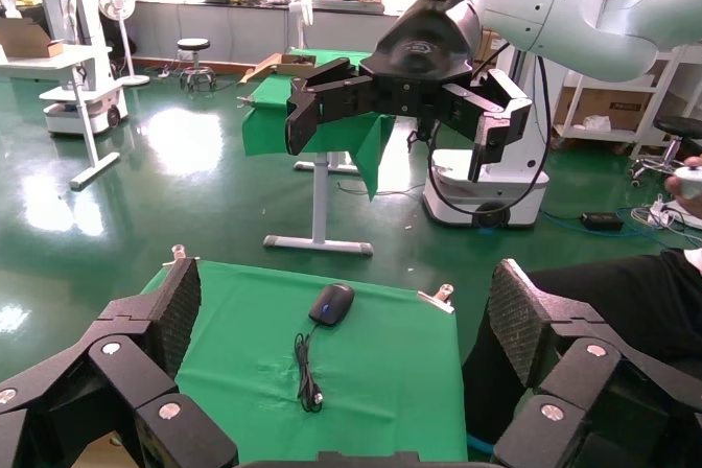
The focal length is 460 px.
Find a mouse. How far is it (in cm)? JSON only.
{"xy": [332, 303], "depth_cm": 80.3}
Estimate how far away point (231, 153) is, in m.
2.995
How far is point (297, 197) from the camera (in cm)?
252.4
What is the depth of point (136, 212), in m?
2.318
